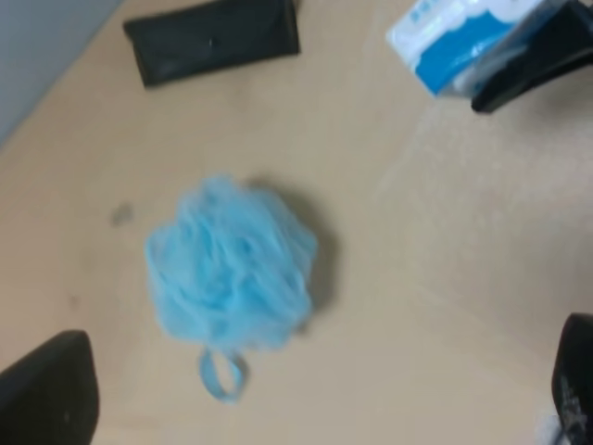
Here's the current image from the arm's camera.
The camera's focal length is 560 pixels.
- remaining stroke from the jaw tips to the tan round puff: Not in this picture.
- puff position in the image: (233, 264)
